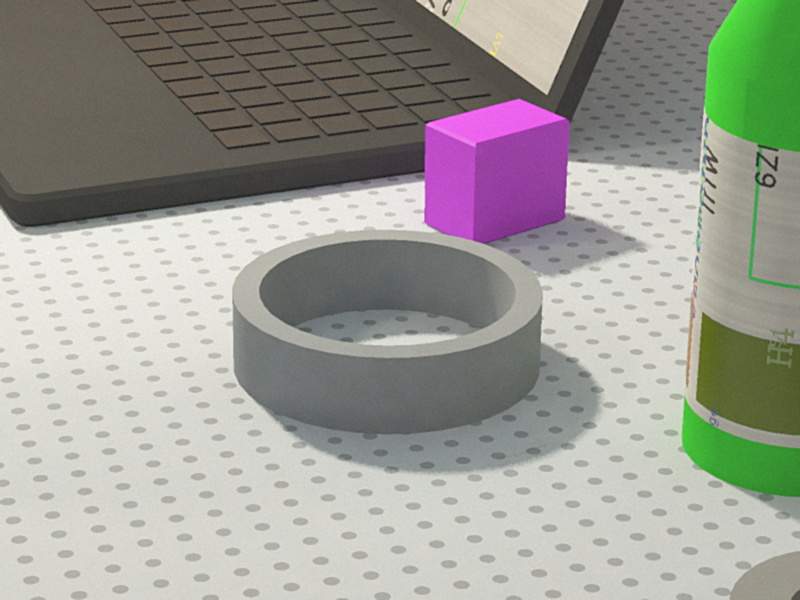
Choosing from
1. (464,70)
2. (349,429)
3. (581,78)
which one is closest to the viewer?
(349,429)

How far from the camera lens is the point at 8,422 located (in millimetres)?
667

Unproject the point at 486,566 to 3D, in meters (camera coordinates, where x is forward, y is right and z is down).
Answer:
(0.598, 0.022, 0.068)

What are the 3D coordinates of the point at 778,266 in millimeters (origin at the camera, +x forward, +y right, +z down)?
(608, 98, -9)

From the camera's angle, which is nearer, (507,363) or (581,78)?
(507,363)

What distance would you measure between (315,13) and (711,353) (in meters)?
0.39

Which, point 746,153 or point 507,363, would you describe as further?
point 507,363

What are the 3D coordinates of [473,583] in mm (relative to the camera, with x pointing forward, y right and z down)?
(591, 18, 71)

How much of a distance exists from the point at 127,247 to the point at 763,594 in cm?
30.2

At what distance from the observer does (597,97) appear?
0.92 metres

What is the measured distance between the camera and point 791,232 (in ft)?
1.98

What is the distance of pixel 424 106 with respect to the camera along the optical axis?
0.87m

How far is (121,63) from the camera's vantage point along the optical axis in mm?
915

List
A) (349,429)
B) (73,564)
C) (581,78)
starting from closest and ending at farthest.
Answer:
(73,564), (349,429), (581,78)

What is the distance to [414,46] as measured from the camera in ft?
3.07

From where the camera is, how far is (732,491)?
2.085 feet

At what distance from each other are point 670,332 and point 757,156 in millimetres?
136

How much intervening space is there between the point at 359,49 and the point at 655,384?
0.28 m

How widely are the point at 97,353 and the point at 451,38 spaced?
0.916 feet

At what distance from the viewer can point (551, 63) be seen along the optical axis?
86.5 cm

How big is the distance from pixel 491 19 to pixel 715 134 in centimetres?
30.9

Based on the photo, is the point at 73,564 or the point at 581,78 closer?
the point at 73,564

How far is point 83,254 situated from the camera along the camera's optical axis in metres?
0.78
